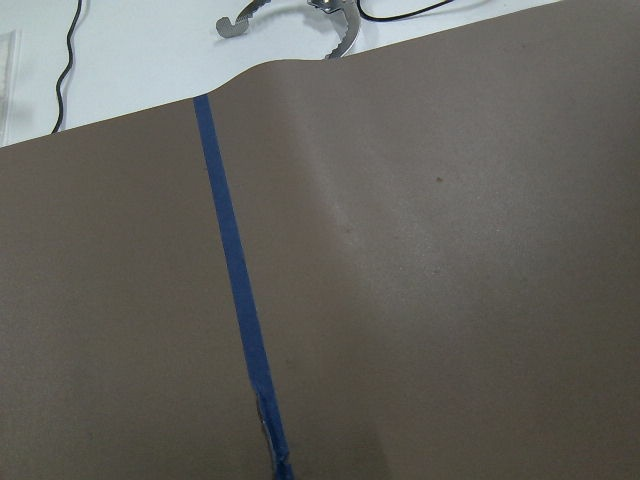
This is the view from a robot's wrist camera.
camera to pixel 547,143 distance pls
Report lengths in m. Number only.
0.270

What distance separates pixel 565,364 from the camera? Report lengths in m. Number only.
0.210

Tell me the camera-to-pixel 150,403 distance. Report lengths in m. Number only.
0.218

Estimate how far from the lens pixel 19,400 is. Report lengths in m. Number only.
0.224

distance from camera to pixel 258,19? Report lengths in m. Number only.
0.512

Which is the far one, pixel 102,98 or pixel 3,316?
pixel 102,98

